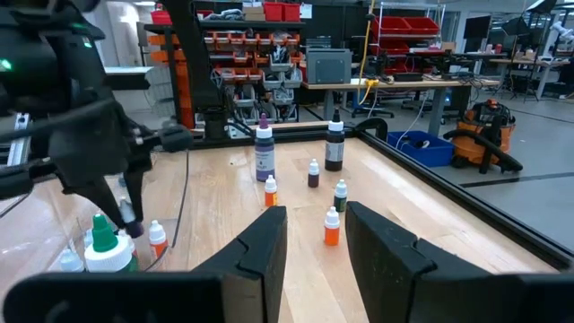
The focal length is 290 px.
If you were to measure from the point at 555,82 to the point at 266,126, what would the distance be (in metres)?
5.614

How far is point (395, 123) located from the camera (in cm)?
327.9

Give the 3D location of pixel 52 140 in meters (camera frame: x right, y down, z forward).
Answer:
(-0.190, -0.018, 0.232)

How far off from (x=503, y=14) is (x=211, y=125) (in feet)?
15.474

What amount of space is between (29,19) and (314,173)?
0.397m

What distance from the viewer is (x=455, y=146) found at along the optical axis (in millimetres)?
2483

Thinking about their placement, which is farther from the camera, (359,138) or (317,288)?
(359,138)

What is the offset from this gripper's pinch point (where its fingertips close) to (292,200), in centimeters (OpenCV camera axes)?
(-0.3, 4.1, 34.8)

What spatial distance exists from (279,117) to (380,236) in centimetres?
221.7

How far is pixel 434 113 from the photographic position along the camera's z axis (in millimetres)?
2822

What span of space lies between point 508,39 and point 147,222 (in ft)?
16.322

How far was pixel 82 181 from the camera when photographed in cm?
24.9

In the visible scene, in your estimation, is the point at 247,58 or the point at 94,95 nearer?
the point at 94,95

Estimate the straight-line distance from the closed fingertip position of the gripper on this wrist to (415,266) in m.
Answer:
0.051

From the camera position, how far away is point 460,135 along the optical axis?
7.918 ft

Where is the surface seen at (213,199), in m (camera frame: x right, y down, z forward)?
(-0.119, 0.059, 0.463)

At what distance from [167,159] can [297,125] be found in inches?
15.22

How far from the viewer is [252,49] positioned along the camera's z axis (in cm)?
200.6

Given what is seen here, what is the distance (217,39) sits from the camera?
1.913 metres

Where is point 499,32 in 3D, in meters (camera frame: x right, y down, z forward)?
(2.830, -1.746, 3.850)

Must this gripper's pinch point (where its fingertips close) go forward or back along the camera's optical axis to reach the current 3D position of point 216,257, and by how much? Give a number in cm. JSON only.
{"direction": "back", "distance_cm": 4.6}

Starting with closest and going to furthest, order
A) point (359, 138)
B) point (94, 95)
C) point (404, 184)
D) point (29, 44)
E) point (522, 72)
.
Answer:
point (29, 44) < point (94, 95) < point (404, 184) < point (359, 138) < point (522, 72)

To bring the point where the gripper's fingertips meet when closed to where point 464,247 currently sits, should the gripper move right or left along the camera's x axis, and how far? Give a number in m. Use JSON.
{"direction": "right", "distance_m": 0.206}

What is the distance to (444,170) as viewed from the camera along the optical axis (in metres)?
2.343

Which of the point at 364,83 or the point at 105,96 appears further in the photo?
the point at 364,83

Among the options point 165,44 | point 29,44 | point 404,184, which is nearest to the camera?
point 29,44

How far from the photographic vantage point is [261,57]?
202.8 cm
